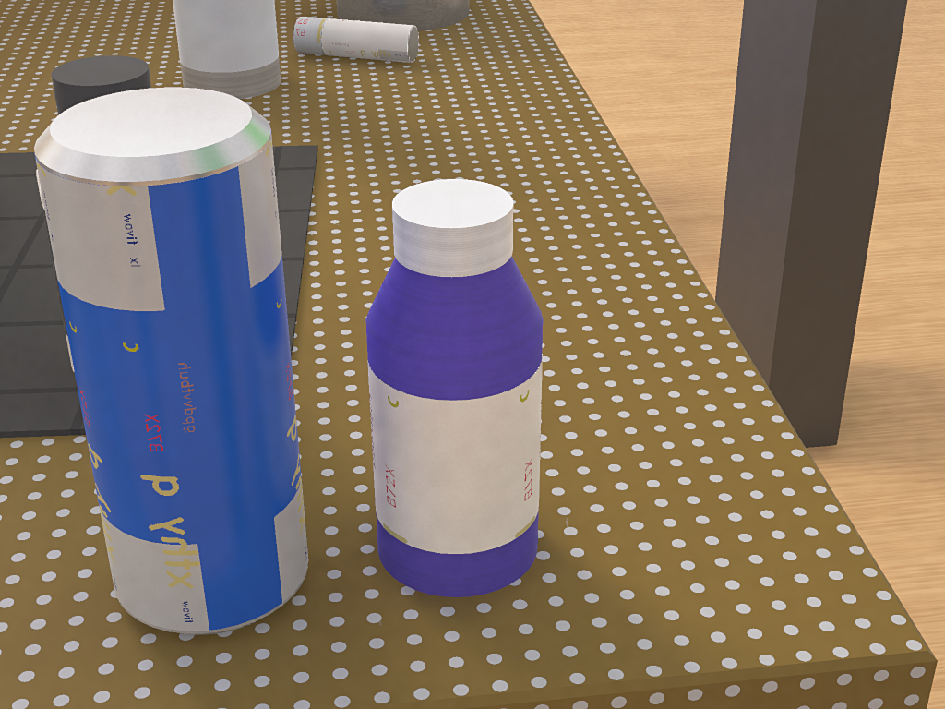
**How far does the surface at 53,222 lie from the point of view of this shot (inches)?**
11.7 in

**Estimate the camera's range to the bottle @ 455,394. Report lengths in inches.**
13.0 in

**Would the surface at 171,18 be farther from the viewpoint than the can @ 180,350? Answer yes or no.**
Yes

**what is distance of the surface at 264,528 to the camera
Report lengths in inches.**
13.3 in

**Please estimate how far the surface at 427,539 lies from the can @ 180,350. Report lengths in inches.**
3.6 in

